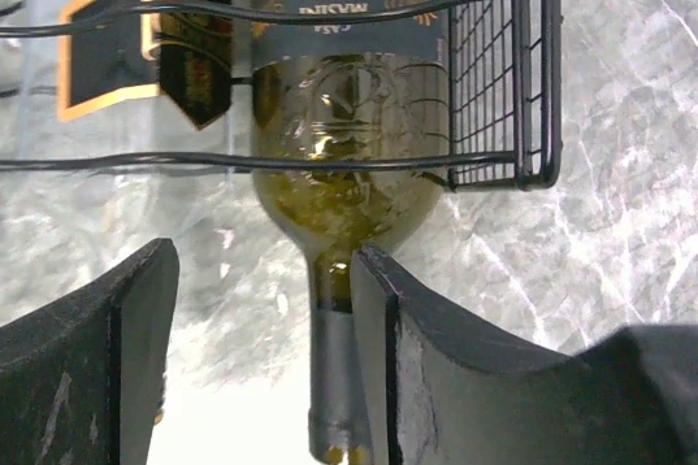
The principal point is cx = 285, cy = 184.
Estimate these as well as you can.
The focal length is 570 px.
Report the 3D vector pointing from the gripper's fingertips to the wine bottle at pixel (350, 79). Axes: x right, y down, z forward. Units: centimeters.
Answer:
(2.7, -5.4, 3.9)
